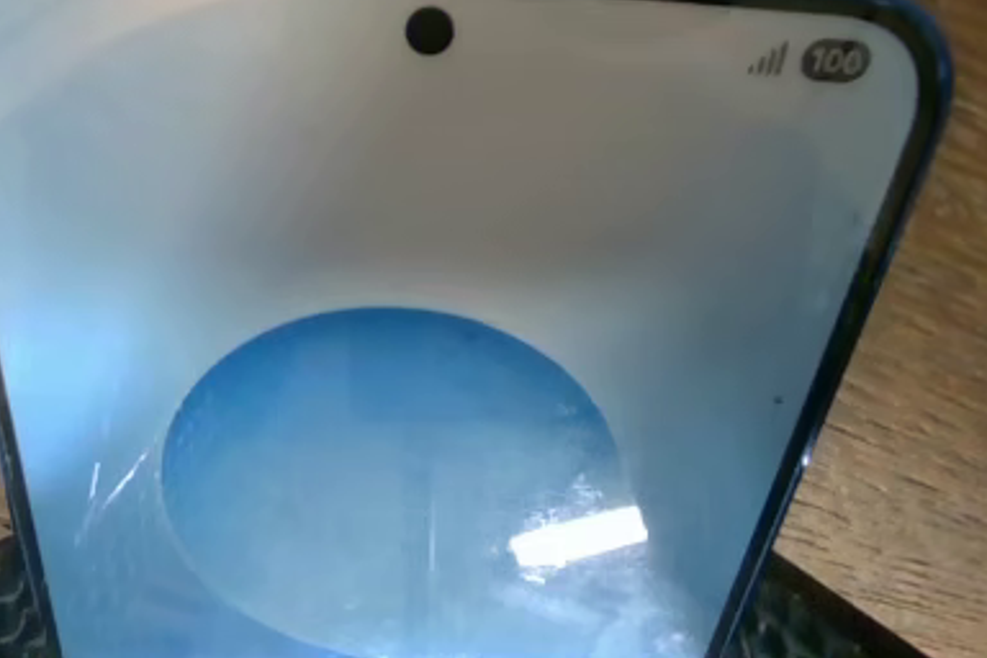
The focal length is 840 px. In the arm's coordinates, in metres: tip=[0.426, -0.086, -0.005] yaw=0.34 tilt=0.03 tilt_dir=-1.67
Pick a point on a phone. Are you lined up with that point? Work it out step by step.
Phone: at (420, 217)
Spot straight below the gripper: (394, 589)
Error right in the image ≈ 0.002 m
Error up in the image ≈ 0.050 m
Image right, in the arm's axes = (cos(yaw), sin(yaw)) = (cos(0.34), sin(0.34)) = (0.943, 0.333)
Image up, in the arm's axes = (-sin(yaw), cos(yaw)) = (-0.333, 0.943)
Move = error right · image right + error up · image up = 0.002 · (0.943, 0.333) + 0.050 · (-0.333, 0.943) = (-0.015, 0.048) m
New position = tip + move = (0.426, -0.086) + (-0.015, 0.048) = (0.411, -0.038) m
Distance to move = √((-0.015)² + 0.048²) = 0.050 m
Lined up (within 0.02 m)? 0.050 ≥ 0.02, so no
